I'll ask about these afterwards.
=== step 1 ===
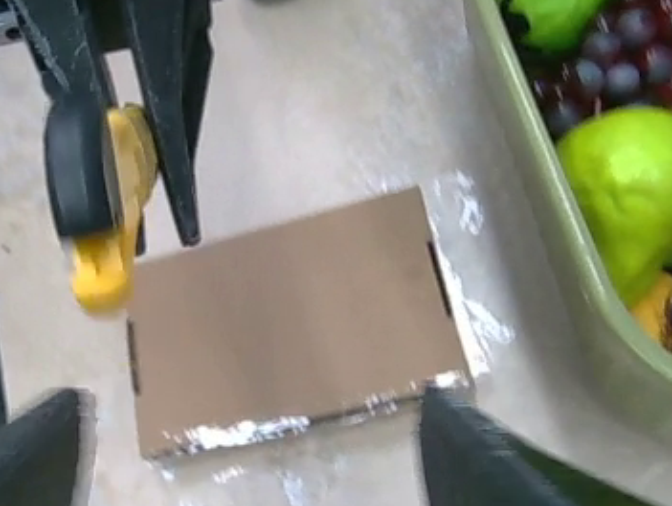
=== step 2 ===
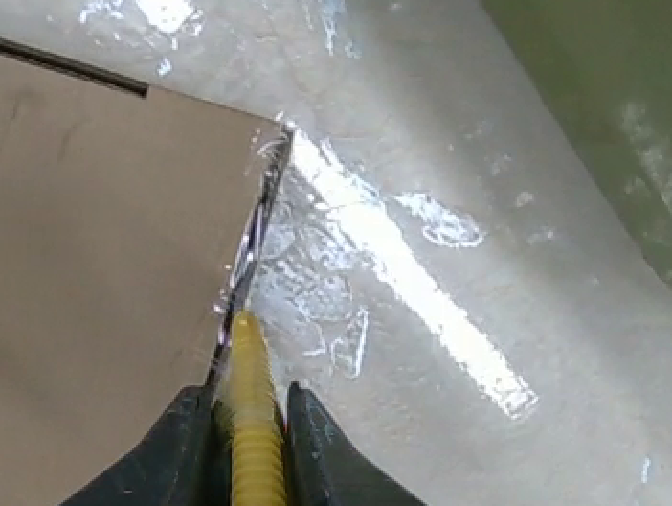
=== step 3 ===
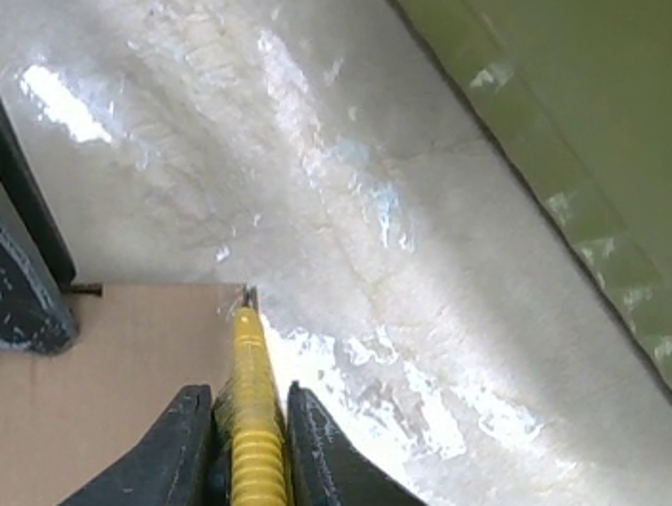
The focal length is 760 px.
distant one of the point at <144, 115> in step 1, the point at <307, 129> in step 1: the point at <307, 129> in step 1
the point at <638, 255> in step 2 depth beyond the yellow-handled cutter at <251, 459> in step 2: 16 centimetres
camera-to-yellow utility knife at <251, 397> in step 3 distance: 13 centimetres
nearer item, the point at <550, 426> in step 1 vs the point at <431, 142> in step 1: the point at <550, 426> in step 1
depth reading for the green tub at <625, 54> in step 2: 17 centimetres
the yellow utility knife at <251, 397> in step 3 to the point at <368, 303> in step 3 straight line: 12 centimetres
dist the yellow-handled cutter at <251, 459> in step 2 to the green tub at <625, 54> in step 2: 12 centimetres
